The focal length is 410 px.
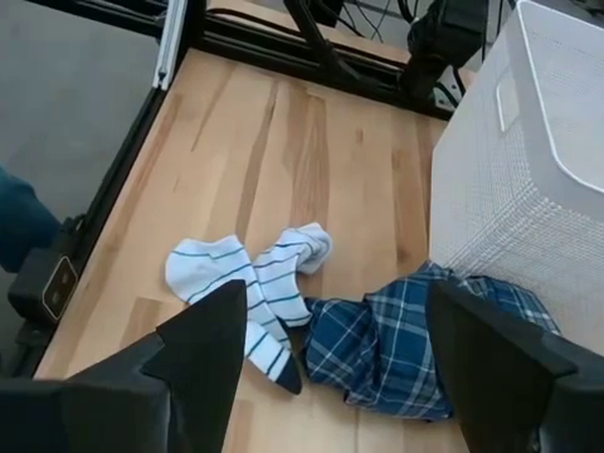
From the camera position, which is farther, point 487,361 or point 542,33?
point 542,33

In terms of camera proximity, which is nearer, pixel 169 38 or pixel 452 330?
pixel 452 330

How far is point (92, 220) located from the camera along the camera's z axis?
410mm

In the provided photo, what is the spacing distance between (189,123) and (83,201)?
1.03 meters

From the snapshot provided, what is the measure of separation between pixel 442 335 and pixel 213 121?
1.628ft

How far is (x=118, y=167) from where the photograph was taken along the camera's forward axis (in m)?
0.46

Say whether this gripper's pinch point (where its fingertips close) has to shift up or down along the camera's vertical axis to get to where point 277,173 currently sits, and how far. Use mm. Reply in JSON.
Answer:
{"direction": "up", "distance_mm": 86}

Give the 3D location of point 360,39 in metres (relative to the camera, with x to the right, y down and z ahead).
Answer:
(0.106, -0.339, 0.741)

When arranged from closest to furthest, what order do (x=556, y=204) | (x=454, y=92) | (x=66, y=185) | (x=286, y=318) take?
(x=556, y=204)
(x=286, y=318)
(x=454, y=92)
(x=66, y=185)

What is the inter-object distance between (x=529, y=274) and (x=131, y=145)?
17.54 inches

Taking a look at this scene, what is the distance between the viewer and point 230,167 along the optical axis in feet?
1.64

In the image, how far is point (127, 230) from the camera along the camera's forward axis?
41.4 cm

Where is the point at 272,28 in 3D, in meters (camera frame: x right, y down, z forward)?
(-0.049, -0.325, 0.667)

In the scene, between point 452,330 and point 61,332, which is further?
point 61,332

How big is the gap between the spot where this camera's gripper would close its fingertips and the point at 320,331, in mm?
250

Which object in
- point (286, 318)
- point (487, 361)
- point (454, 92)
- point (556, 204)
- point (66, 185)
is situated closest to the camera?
point (487, 361)

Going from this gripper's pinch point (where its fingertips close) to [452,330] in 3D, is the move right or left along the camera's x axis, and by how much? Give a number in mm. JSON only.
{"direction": "right", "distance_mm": 23}

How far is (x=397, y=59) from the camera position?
2.434ft

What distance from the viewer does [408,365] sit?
31.8cm

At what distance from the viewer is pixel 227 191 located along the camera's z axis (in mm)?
477

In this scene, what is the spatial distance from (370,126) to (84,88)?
1.50 meters

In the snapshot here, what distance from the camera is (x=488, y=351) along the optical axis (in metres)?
0.07

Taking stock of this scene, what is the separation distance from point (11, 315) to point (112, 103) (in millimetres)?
929

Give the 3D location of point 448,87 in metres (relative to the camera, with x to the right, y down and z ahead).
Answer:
(0.246, -0.233, 0.687)

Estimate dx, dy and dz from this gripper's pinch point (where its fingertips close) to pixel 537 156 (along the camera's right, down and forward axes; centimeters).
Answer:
(17.5, -7.4, 21.0)

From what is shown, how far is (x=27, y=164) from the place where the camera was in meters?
1.39

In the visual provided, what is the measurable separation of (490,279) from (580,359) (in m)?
0.34
